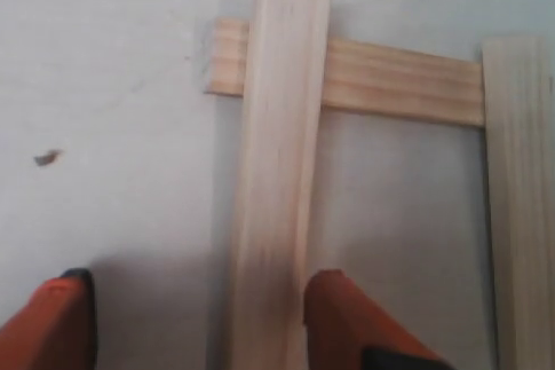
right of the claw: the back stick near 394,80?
Yes
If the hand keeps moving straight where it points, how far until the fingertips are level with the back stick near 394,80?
51 millimeters
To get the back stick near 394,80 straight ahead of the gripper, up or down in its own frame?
Up
